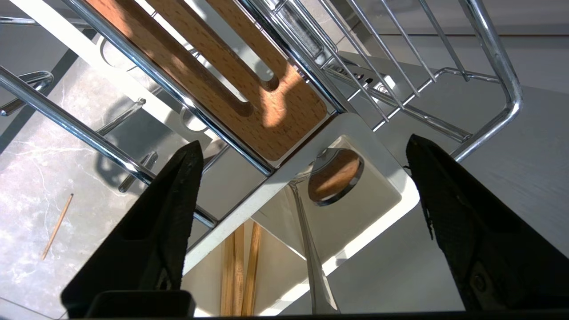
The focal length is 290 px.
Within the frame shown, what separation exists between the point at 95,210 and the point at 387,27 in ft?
2.764

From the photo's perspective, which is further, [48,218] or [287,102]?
[48,218]

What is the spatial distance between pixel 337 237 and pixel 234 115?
0.345 feet

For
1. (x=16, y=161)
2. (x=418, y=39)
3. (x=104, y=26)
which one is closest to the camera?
(x=104, y=26)

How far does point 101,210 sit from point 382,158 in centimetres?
86.6

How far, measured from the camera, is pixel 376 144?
0.498 feet

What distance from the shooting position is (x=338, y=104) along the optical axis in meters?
0.144

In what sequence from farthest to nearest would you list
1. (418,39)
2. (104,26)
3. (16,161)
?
(16,161) → (418,39) → (104,26)

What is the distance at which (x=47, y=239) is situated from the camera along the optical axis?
81.7 centimetres

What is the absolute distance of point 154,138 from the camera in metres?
0.739

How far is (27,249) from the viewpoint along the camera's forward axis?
2.695 ft

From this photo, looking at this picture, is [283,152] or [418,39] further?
[418,39]

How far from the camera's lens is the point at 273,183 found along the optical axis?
14.9cm

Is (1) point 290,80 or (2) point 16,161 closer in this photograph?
(1) point 290,80

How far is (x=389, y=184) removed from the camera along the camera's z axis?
0.555 feet

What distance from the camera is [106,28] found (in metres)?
0.120

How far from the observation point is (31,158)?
71.6 centimetres

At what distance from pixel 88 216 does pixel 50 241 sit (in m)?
0.141

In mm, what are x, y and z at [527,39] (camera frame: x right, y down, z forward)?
(218, -111, 253)

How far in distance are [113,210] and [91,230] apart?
95mm

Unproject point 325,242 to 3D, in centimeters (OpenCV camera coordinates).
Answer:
(2.9, 5.3, 19.4)

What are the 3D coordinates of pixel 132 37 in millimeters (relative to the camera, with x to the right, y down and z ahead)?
(-65, -55, 124)

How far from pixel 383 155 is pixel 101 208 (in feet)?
2.837
